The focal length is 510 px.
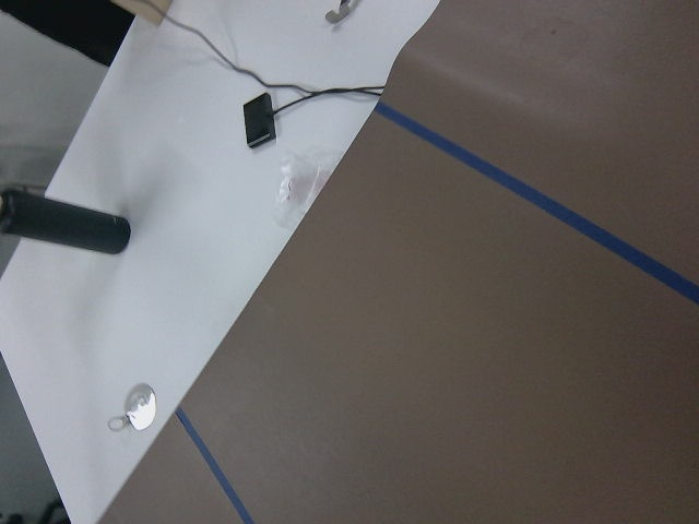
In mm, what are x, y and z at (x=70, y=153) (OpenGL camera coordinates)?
(-514, 204, -932)

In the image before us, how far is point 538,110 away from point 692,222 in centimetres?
14.0

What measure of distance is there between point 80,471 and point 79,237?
350 millimetres

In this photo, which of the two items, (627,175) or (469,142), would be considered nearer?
(627,175)

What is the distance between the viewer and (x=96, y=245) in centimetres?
80.0

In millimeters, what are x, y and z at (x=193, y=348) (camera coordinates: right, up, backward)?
(-204, -111, -663)

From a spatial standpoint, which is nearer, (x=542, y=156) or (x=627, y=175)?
(x=627, y=175)

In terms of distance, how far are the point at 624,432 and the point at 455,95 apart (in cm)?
29.7

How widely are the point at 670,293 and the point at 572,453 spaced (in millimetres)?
129

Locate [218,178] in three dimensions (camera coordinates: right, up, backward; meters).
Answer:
(-0.183, 0.120, -0.710)

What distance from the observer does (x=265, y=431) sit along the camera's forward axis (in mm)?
499

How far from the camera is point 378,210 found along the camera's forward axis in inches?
18.51

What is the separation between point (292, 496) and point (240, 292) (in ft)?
0.84

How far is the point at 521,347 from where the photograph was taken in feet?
1.26

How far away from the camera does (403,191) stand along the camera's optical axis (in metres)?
0.46

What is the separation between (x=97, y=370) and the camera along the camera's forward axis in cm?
77.5

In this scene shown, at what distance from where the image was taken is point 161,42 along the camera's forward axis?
2.784 ft

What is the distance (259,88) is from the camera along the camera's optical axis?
706mm

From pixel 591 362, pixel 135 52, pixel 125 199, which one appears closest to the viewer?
pixel 591 362

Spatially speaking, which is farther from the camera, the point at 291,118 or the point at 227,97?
the point at 227,97

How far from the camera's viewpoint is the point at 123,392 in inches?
28.72

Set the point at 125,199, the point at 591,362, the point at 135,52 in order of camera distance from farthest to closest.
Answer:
the point at 135,52, the point at 125,199, the point at 591,362

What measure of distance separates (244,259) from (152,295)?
7.41 inches
